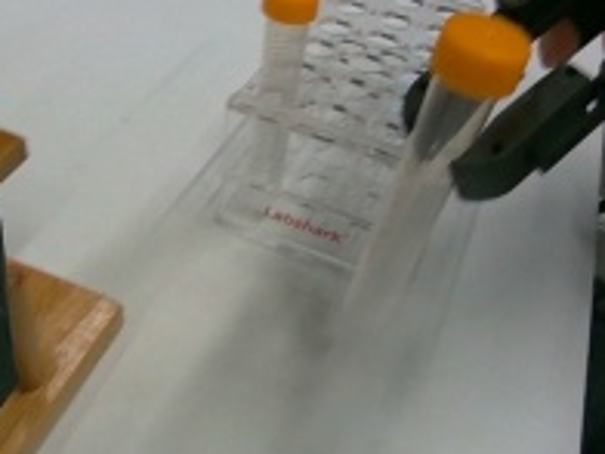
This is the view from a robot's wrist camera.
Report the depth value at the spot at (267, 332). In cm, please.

28

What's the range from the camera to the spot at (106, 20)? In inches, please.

17

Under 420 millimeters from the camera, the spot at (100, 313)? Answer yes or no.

yes

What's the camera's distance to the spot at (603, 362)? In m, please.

0.35

